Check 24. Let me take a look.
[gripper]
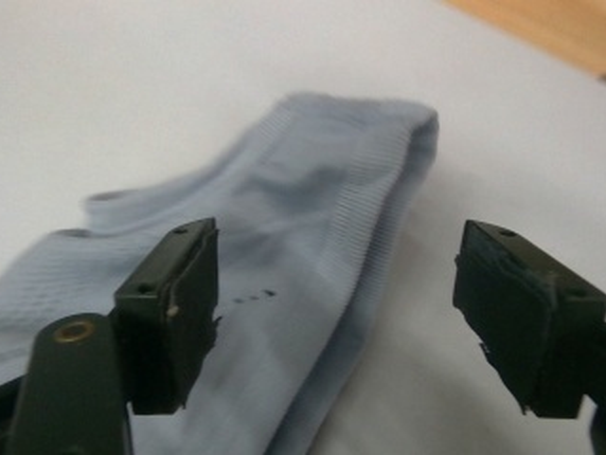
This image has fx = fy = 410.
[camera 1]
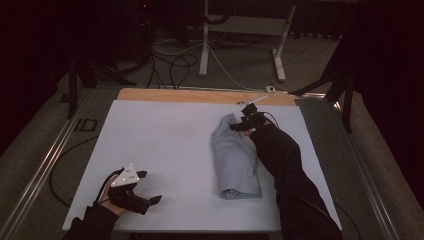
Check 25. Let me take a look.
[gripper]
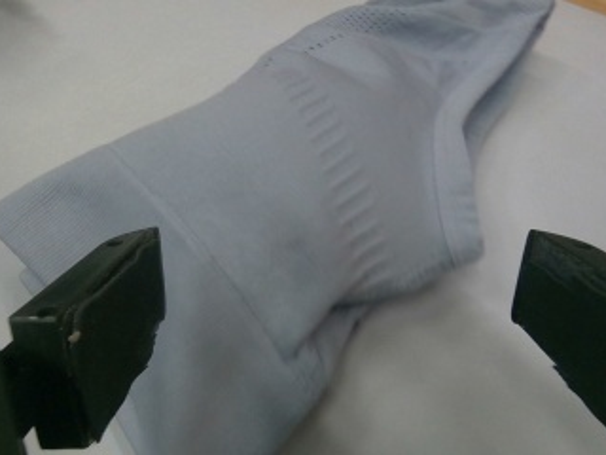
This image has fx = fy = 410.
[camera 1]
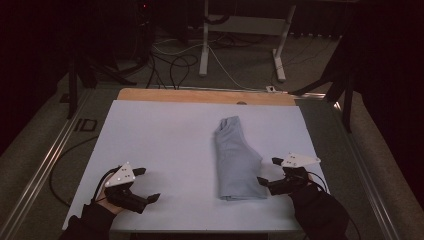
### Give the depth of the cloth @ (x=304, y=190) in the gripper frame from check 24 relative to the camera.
5.7 inches.

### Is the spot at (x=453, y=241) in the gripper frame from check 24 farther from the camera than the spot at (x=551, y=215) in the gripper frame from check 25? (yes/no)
No.

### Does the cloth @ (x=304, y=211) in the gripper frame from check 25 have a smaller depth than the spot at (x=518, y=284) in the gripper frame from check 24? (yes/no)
No.

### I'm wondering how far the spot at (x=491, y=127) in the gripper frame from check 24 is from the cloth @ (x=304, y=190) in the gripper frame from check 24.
3.4 inches.

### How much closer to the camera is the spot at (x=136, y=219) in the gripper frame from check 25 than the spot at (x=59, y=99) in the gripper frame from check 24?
1.5 inches.

